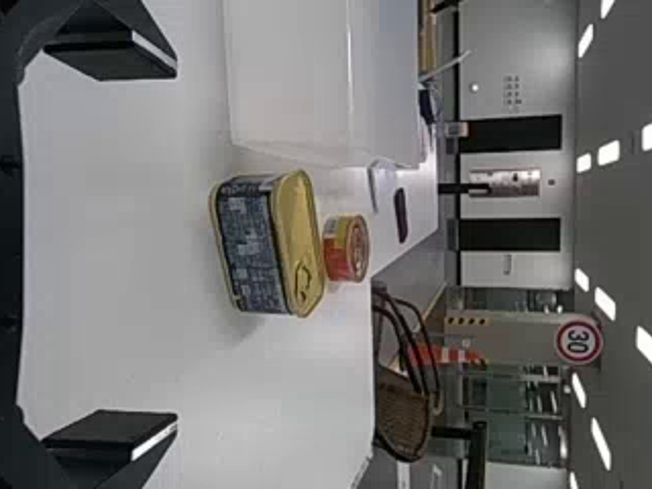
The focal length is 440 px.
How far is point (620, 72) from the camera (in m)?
6.795
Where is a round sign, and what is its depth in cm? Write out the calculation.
Location: (579, 337)
Edges: (557, 343), (602, 343)
Size in pixels = 602 − 557 = 45 px
Real size ≈ 44.5 cm
Distance from the camera = focal length × real size / size in pixels = 440 × 44.5 / 45 = 435.1 cm
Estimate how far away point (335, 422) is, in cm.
64.9
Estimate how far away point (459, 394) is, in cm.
1191.5
